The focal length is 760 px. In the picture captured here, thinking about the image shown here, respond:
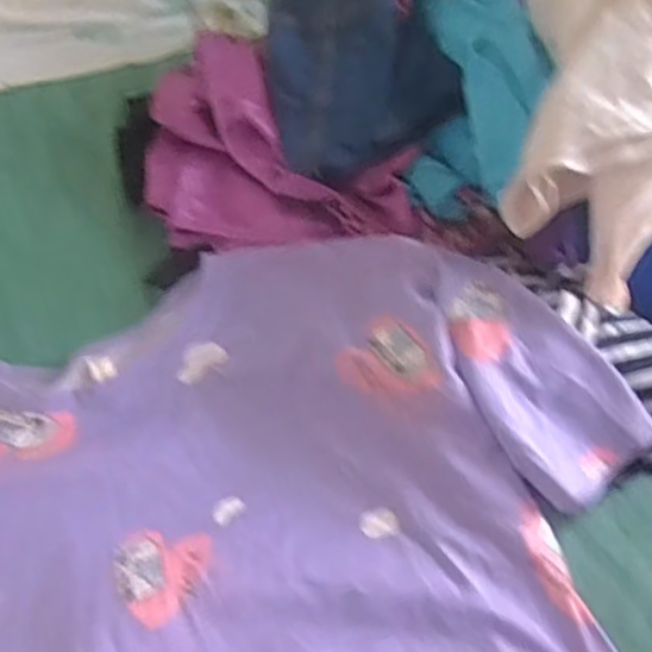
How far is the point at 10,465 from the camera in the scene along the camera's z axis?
524 mm

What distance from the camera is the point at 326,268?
21.88 inches

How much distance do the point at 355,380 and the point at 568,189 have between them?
0.605ft

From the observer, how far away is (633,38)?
493mm

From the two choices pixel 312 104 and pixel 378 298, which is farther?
pixel 312 104

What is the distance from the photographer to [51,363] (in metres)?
0.58

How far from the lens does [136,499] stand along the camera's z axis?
0.51m

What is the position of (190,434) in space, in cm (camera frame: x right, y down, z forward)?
(-9.4, 7.5, 53.2)

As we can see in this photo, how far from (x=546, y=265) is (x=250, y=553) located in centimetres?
29.1

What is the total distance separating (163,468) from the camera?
520mm

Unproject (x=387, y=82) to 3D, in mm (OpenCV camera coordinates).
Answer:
(49, -196, 613)

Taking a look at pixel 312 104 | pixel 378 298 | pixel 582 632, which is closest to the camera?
pixel 582 632

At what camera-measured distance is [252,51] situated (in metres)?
0.68

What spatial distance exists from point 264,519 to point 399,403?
0.375ft

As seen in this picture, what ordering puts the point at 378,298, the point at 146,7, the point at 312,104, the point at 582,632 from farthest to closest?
the point at 146,7, the point at 312,104, the point at 378,298, the point at 582,632

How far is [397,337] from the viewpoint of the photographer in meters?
0.50

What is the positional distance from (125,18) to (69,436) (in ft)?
1.68

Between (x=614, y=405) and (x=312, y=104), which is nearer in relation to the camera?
(x=614, y=405)

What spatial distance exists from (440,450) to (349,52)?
343 mm

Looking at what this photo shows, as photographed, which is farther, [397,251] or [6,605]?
[397,251]

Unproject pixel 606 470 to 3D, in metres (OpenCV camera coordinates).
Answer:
(0.182, 0.094, 0.497)

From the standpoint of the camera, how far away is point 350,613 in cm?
45.1

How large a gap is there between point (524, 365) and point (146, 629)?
0.28 meters
